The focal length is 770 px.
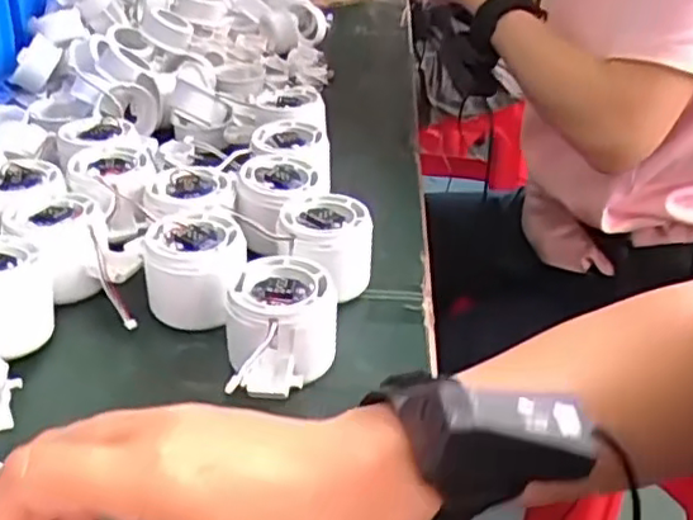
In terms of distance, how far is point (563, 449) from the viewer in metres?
0.272

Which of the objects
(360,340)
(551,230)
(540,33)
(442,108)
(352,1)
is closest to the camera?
(360,340)

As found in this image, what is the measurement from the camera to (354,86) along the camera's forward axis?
899 millimetres

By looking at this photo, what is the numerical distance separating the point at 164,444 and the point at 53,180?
28.7 centimetres

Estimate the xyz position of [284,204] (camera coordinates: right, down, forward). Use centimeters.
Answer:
(-3.9, -3.5, 48.7)

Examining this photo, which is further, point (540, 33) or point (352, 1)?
point (352, 1)

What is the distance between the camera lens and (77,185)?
49.6 centimetres

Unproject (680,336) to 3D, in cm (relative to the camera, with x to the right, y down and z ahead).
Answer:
(15.2, 3.5, 34.8)

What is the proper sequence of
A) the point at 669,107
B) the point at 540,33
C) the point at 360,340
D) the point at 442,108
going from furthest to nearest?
1. the point at 442,108
2. the point at 540,33
3. the point at 669,107
4. the point at 360,340

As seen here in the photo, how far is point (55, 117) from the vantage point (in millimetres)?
653

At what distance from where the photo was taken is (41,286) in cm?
42.4

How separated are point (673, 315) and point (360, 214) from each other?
0.187 m

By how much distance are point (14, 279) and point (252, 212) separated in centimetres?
14.6

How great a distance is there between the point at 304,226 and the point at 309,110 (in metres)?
0.180

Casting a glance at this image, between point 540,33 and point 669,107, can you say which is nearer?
point 669,107

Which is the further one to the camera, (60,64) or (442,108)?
(442,108)

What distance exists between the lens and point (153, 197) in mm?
482

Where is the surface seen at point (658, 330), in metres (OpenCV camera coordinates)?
(0.145, 0.033, 0.357)

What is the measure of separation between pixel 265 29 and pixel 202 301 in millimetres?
527

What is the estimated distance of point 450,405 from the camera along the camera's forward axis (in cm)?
25.5

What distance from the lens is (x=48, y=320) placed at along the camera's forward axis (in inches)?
16.87

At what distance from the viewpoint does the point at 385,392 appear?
1.023ft

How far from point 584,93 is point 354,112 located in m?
0.366
